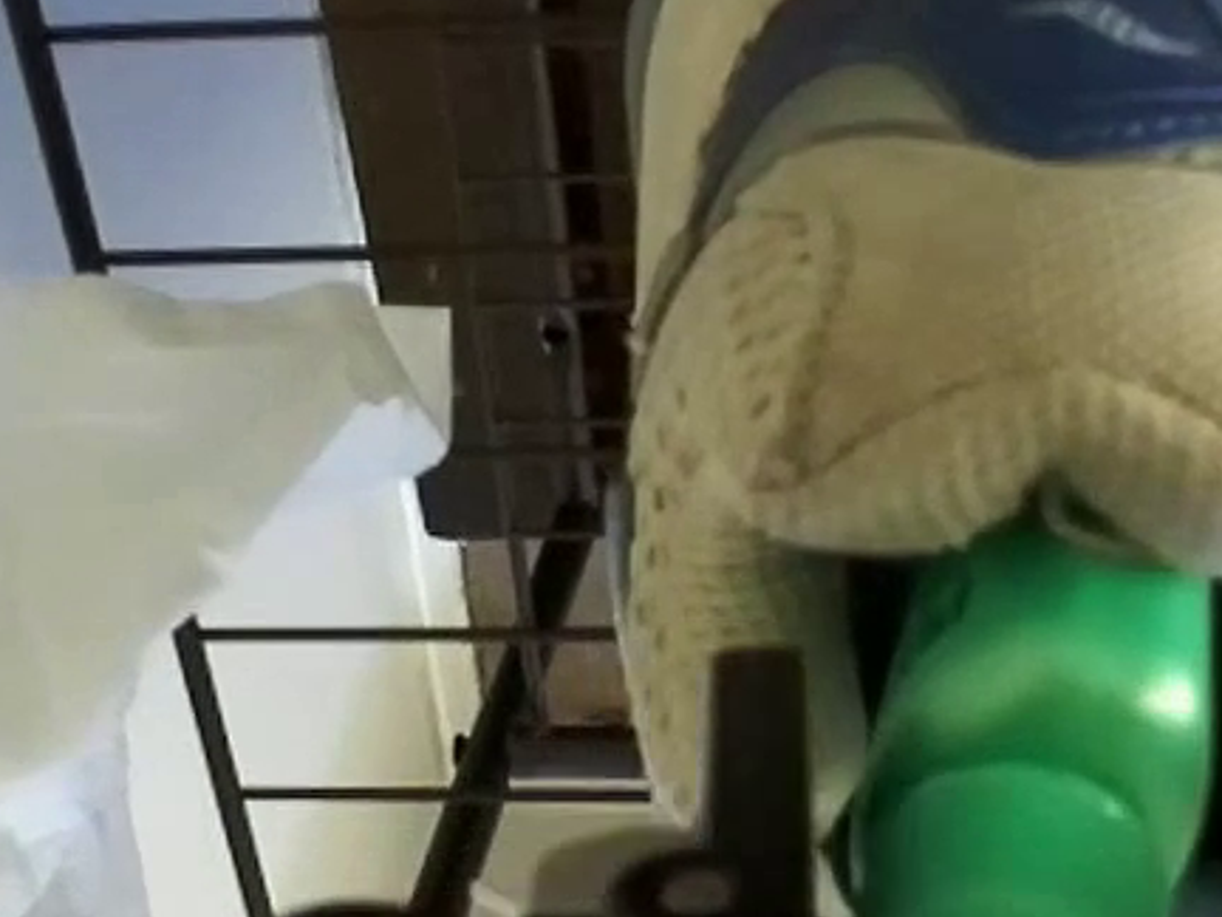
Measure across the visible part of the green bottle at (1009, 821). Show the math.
Real size ≈ 2.6 cm
Edge pixels: (859, 793), (1192, 856)
Size in pixels = √((1192 − 859)² + (856 − 793)²) = 339 px
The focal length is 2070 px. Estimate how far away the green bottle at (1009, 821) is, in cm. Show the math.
Depth = focal length × real size / size in pixels = 2070 × 2.6 / 339 = 15.9 cm
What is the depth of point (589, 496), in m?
0.634
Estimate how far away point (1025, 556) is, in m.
0.161
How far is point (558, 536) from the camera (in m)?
0.630
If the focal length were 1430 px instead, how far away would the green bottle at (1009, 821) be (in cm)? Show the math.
Depth = focal length × real size / size in pixels = 1430 × 2.6 / 339 = 11.0 cm
